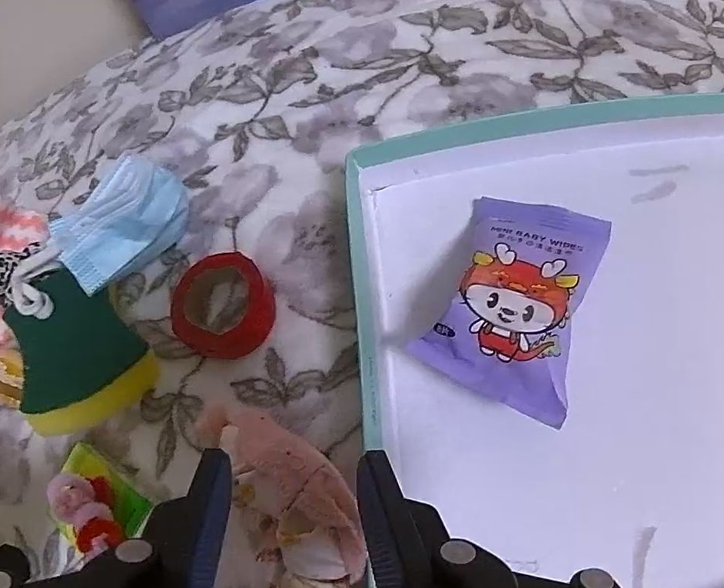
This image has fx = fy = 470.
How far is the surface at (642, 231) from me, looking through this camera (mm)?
193 millimeters.
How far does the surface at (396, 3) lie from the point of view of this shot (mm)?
341 millimeters.
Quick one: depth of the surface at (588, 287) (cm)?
18.9 centimeters.
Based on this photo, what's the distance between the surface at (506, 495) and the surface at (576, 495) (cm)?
2.7 centimeters.
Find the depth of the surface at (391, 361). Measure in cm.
19.8 centimeters.
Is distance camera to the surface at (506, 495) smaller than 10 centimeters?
No.
